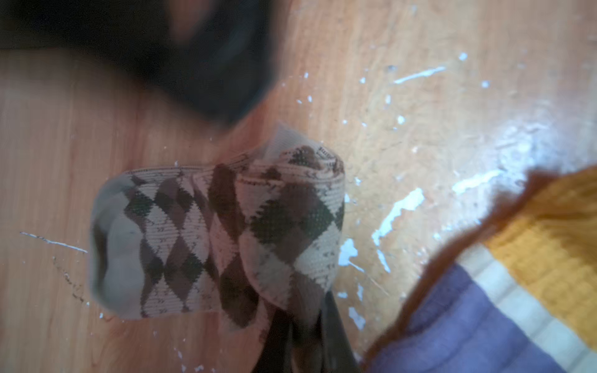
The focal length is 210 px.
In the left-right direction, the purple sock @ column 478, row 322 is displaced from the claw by 67 mm right.
